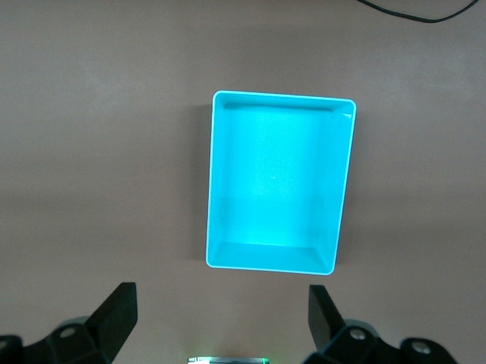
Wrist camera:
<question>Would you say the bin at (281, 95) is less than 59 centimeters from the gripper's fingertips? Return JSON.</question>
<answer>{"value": true}</answer>
